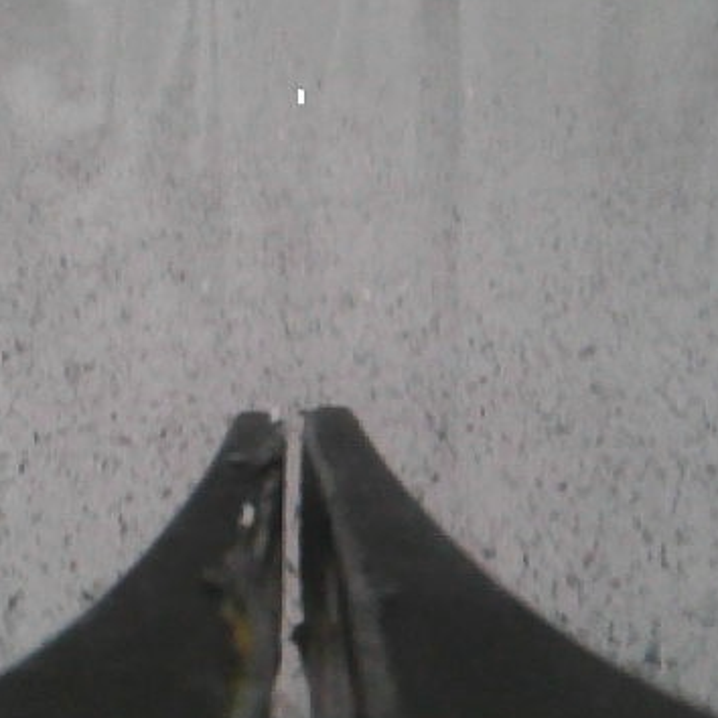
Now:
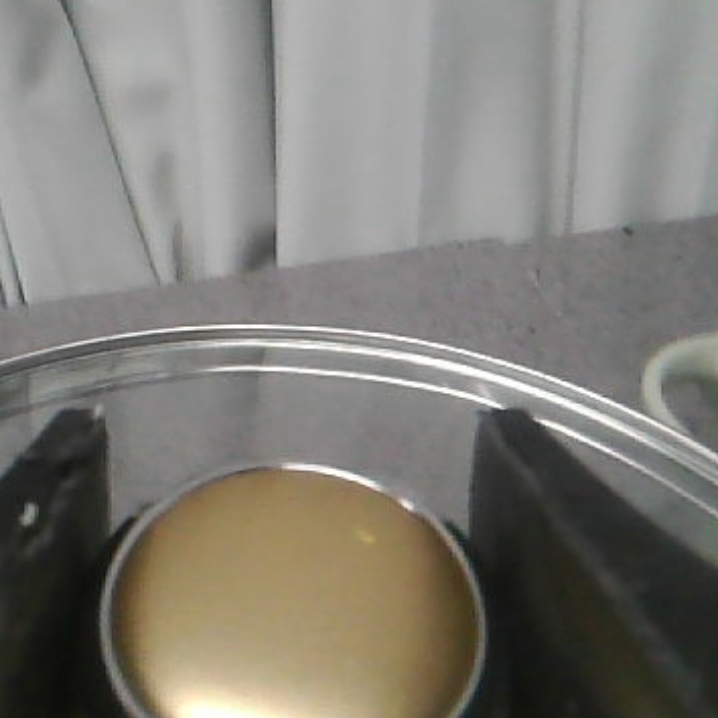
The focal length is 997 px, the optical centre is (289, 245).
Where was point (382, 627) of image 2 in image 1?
out of view
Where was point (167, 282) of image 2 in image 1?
out of view
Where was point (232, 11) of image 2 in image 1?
out of view
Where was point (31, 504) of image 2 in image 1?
on the gripper
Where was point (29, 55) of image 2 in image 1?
out of view
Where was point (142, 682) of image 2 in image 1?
out of view
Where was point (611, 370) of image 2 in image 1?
out of view
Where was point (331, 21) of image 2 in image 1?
out of view
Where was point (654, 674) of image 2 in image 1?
on the gripper
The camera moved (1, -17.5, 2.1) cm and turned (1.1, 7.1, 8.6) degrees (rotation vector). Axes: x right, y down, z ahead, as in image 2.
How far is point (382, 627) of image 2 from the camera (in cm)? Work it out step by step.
In image 1: out of view, so can't triangulate
Estimated depth ≈ 9.6 cm
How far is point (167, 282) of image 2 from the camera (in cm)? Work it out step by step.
In image 1: out of view, so can't triangulate
Estimated depth ≈ 60.3 cm
